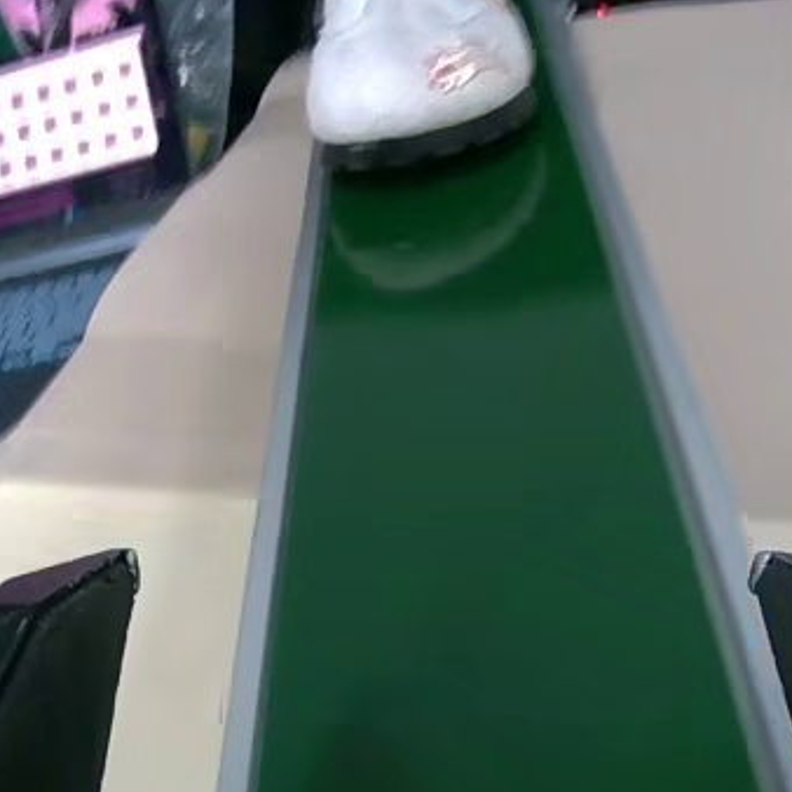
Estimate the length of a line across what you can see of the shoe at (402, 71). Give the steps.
Real span ≈ 7.0 cm
Opposite edges: (310, 71), (533, 71)
Span in the image = 533 − 310 = 223 px
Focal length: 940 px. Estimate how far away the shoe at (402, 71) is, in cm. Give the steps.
Distance from the camera = focal length × real span / span in the image = 940 × 7.0 / 223 = 29.5 cm
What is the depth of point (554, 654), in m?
0.153
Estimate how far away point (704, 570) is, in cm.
15.8
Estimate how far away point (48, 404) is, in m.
0.389
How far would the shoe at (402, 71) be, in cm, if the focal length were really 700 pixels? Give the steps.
Distance from the camera = focal length × real span / span in the image = 700 × 7.0 / 223 = 22.0 cm
